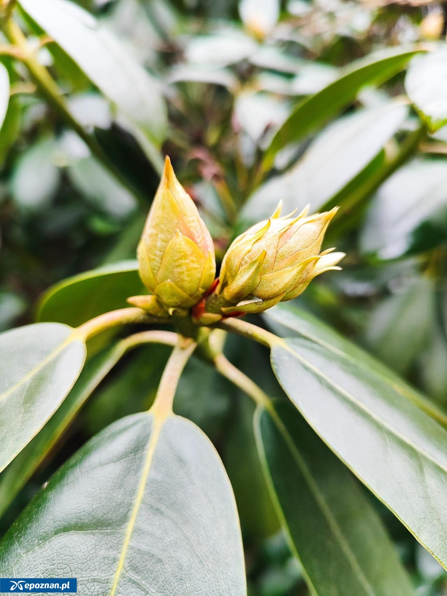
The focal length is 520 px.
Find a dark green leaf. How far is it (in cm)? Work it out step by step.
Position in the image: (329, 161)
Edges: (249, 220), (406, 106)
Size in the image = sqrt((406 - 249)^2 + (220 - 106)^2) = 194 px
Actual size: about 8.0 cm
Depth = focal length * actual size / size in the image = 520 * 8.0 / 194 = 21.4 cm
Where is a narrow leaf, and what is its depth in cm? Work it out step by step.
Position in the image: (337, 96)
Edges: (264, 158), (416, 49)
Size in the image = sqrt((416 - 264)^2 + (158 - 49)^2) = 187 px
Actual size: about 8.0 cm
Depth = focal length * actual size / size in the image = 520 * 8.0 / 187 = 22.2 cm
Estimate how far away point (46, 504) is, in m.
0.147
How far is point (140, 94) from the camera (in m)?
0.208
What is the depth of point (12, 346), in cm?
15.9
